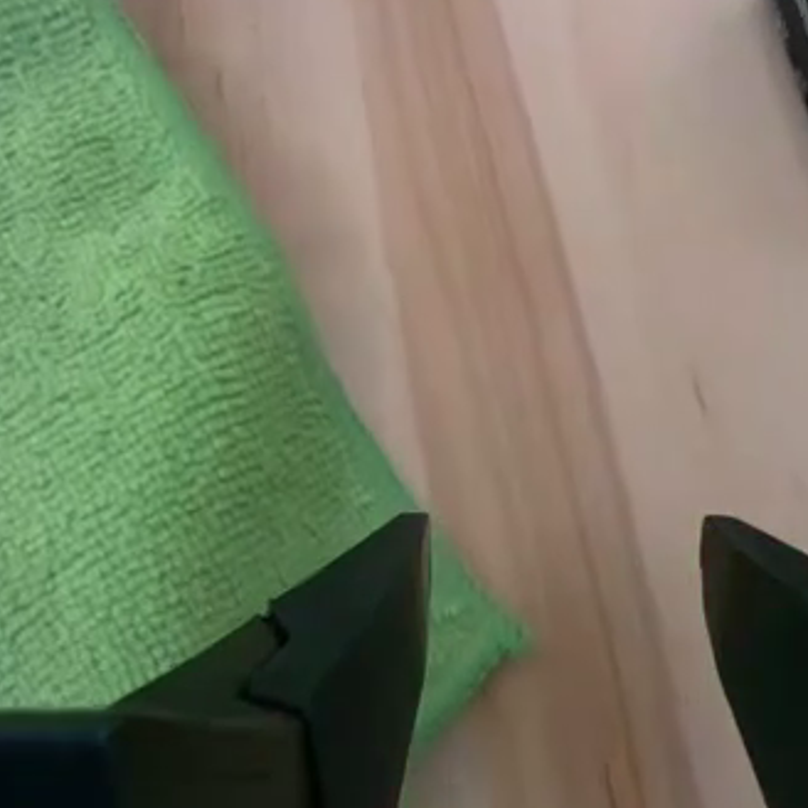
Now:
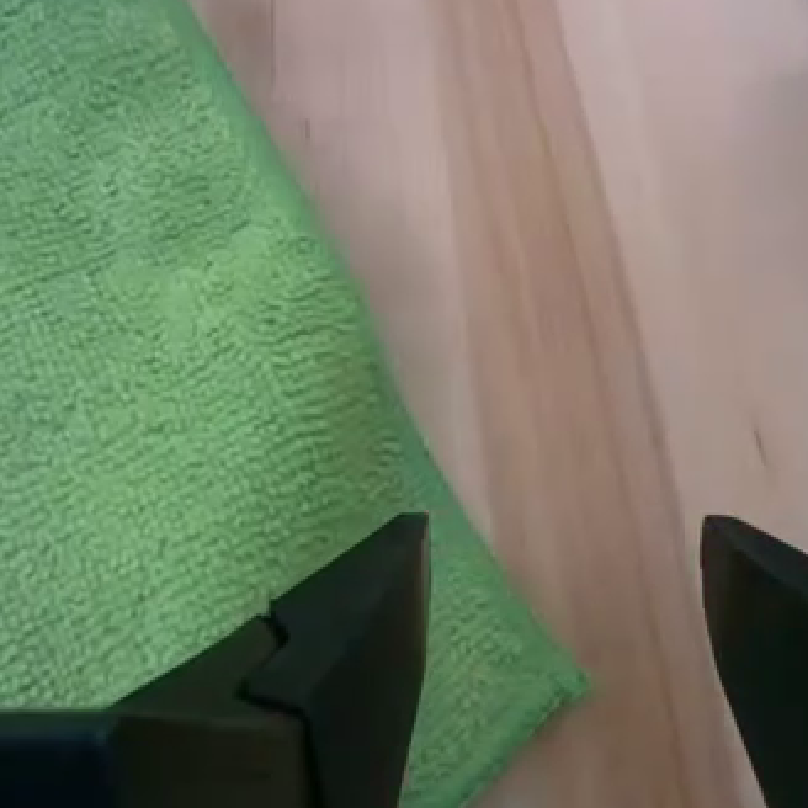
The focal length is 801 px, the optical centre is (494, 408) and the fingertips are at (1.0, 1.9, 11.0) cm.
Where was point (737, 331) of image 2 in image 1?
[675, 283]
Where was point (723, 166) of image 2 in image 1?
[655, 114]
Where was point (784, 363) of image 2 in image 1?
[723, 314]
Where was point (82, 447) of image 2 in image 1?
out of view
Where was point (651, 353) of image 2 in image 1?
[586, 307]
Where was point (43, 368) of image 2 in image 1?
out of view
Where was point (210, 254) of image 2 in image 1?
[117, 216]
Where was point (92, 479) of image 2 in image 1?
out of view
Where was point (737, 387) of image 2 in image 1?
[676, 342]
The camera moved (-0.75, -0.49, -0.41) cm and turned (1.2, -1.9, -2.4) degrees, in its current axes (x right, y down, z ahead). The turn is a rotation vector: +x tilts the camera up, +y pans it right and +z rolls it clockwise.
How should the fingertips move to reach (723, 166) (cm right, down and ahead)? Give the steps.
In image 1: (655, 114)
Lens distortion: small
With the camera's turn undone = (655, 114) rotated by (-1.2, 1.9, 2.4) degrees = (693, 138)
Parallax in x = 693 - 723 = -30 px
Pixels from centre = 693 - 494 = 199 px
Depth = (focal length * move right - pixels from centre * move ahead) / parallax = (801 * (-0.75) - 199 * (-0.41)) / (-30) = (-600.75 - (-81.59)) / (-30) = -519.16 / (-30) = 17.3 cm
Right of the camera = (x - centre x) * depth / focal length = (723 - 494) * 17.3 / 801 = 4.9 cm
Down from the camera = (y - centre y) * depth / focal length = (166 - 408) * 17.3 / 801 = -5.2 cm
From the fingertips = (right, down, depth) - fingertips = (4.9, -5.2, 17.3) - (1.0, 1.9, 11.0) = (3.9, -7.1, 6.3) cm
Between the fingers? no
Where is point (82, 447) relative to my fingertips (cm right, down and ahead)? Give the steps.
In image 1: out of view, so can't triangulate
Depth by eye: about 12.3 cm
Right of the camera = (x - centre x) * depth / focal length = (82 - 494) * 12.3 / 801 = -6.3 cm
Down from the camera = (y - centre y) * depth / focal length = (447 - 408) * 12.3 / 801 = 0.6 cm
From the fingertips = (right, down, depth) - fingertips = (-6.3, 0.6, 12.3) - (1.0, 1.9, 11.0) = (-7.3, -1.3, 1.3) cm
Between the fingers? no
